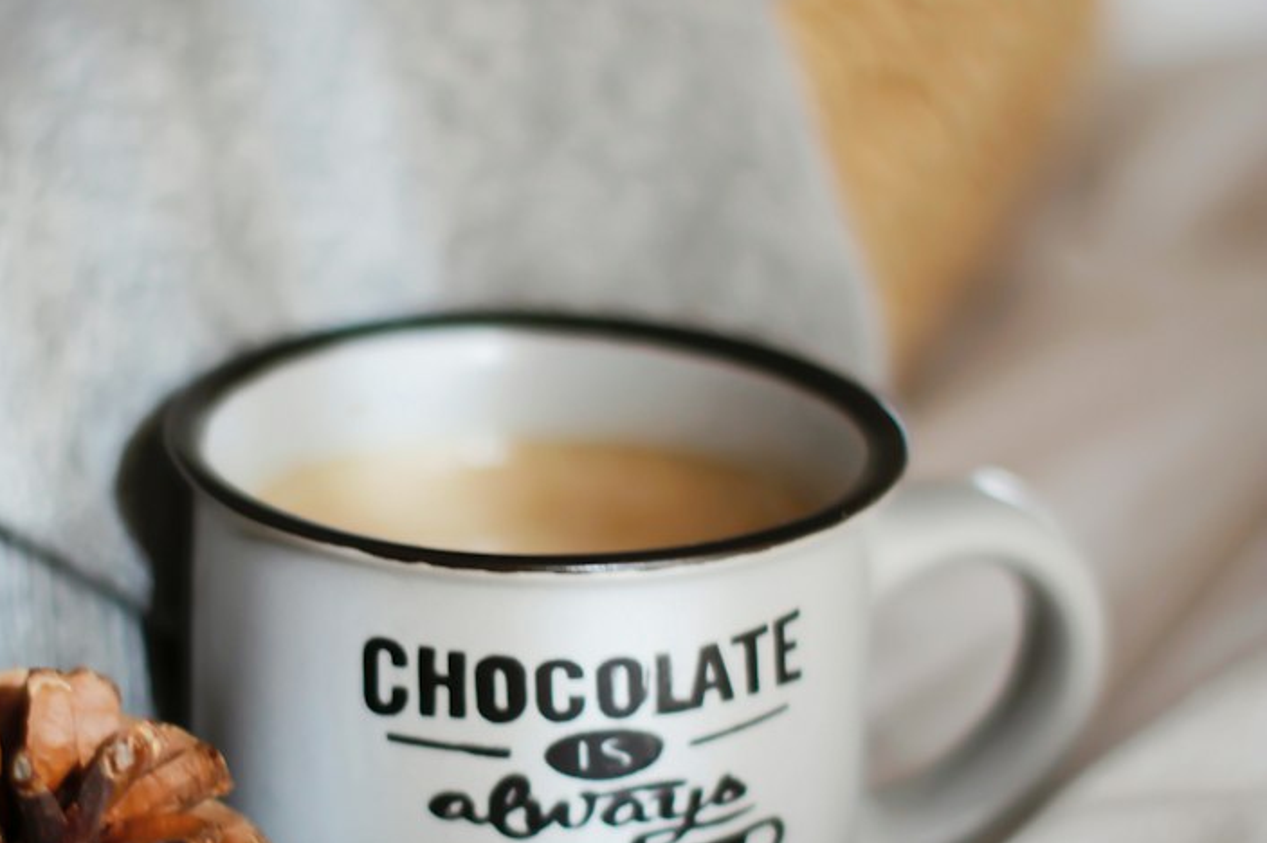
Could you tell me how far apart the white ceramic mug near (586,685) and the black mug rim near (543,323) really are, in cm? My estimate is 8.0 cm.
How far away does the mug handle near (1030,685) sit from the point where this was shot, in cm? Depth: 51.0 cm.
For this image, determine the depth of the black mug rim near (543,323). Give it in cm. The camera is 50.1 cm from the black mug rim near (543,323).
